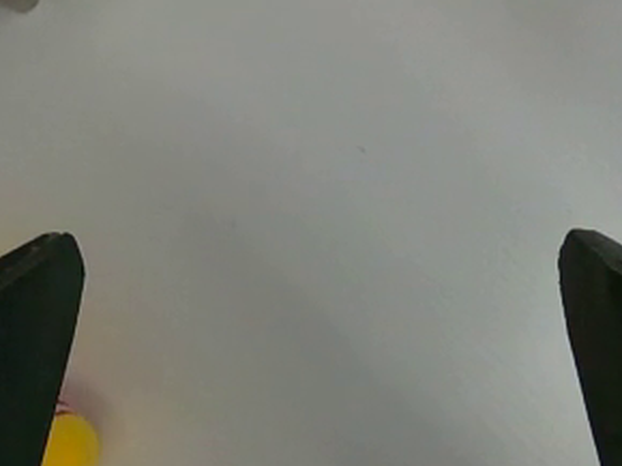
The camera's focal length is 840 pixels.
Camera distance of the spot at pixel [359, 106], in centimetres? 47.7 centimetres.
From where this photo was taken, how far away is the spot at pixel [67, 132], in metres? 0.516 metres.
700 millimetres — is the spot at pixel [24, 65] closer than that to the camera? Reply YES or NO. YES.
